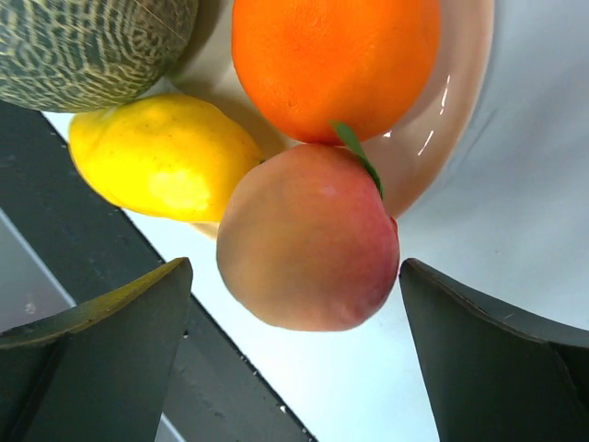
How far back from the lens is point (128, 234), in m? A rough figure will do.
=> 0.27 meters
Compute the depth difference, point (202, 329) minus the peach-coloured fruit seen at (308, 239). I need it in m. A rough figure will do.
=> 0.15 meters
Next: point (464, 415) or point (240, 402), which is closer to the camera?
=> point (464, 415)
